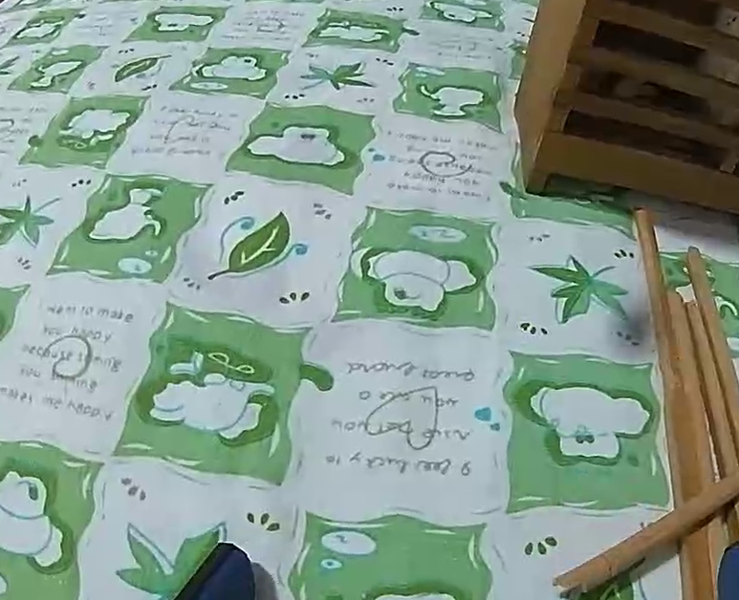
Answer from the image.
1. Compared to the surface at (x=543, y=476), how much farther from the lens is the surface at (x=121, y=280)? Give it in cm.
It's 3.0 centimetres farther away.
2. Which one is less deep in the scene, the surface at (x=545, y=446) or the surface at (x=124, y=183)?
The nearer one is the surface at (x=545, y=446).
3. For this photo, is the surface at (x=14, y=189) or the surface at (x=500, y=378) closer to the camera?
It looks like the surface at (x=500, y=378) is nearer.
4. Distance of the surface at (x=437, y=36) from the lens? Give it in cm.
Its depth is about 25.8 centimetres.
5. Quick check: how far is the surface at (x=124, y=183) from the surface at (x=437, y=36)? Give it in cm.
It comes to 15.7 centimetres.
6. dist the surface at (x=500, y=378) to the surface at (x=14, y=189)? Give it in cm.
Best guess: 17.9 centimetres.
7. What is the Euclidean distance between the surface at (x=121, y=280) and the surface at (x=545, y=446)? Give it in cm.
About 12.3 centimetres apart.
